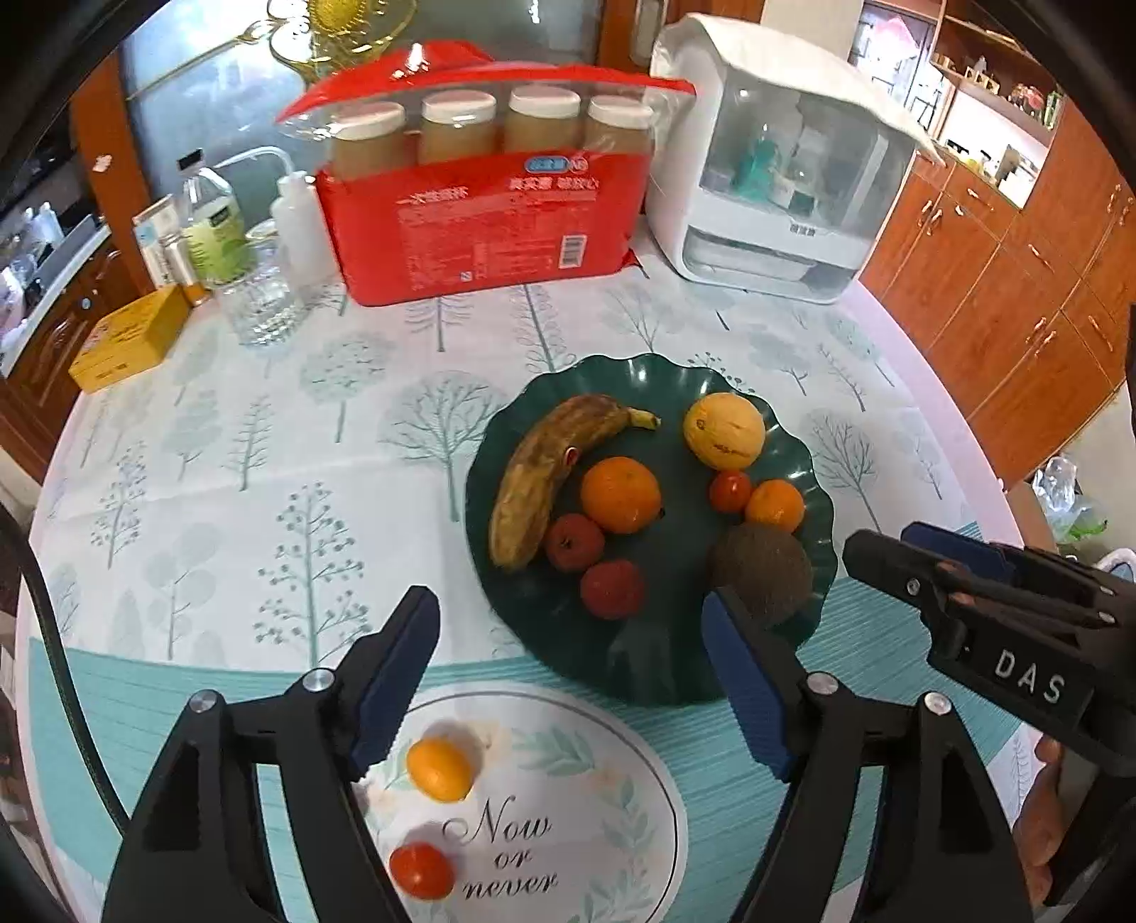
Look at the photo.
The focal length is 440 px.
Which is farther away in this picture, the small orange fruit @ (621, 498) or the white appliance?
white appliance

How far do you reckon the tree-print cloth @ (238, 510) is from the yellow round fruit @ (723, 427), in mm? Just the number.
340

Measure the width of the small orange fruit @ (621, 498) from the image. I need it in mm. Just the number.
44

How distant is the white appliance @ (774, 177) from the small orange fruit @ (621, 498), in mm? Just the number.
366

